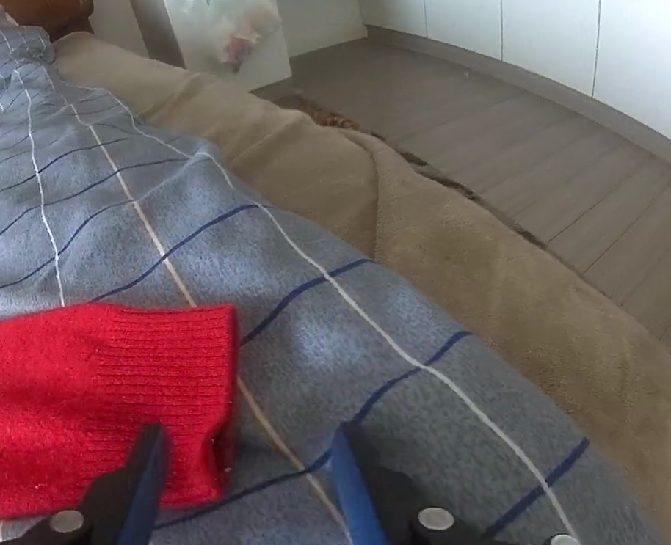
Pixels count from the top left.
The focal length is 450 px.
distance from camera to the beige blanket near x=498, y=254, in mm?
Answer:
231
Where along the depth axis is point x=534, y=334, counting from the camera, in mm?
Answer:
188
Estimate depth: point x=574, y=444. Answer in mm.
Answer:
107
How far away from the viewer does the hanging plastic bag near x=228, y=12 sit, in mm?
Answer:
1311
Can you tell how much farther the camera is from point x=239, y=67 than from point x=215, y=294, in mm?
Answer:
1310
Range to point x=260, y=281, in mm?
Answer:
166
